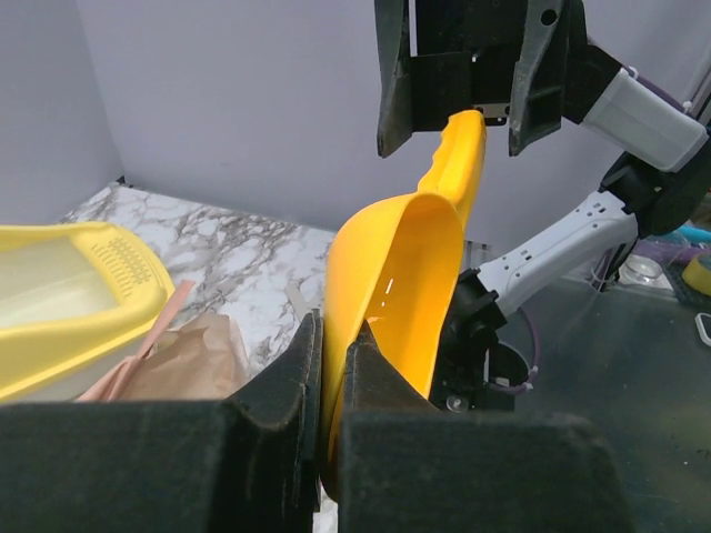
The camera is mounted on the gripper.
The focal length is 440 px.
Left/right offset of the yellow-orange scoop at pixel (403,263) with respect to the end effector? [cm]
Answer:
2.6cm to the right
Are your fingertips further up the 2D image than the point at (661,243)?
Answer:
no
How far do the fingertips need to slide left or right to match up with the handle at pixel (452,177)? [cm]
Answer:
5.0cm to the right
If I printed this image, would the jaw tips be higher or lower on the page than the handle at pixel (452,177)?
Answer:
lower
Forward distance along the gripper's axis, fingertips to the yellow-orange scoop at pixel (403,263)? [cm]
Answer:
4.5cm
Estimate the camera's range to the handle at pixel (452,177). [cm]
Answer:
20.0cm
